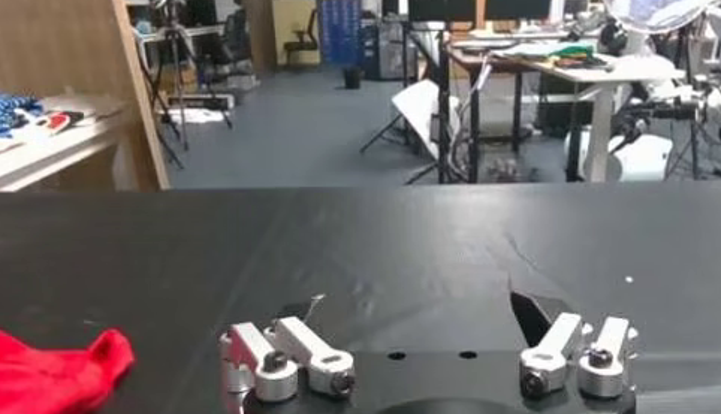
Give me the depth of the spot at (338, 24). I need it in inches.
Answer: about 272.8in
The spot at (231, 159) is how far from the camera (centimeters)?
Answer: about 358.7cm
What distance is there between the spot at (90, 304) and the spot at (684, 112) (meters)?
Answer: about 1.495m
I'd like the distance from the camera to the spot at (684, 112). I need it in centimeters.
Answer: about 132.4cm
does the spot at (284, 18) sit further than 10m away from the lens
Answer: nope
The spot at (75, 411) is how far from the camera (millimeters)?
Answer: about 329mm
